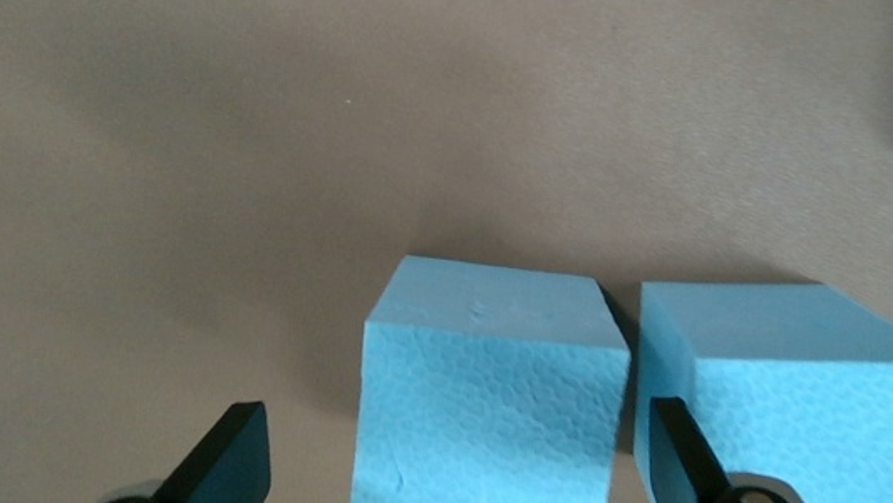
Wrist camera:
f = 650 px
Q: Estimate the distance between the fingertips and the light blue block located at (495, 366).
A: I'd put it at 2.8 centimetres.
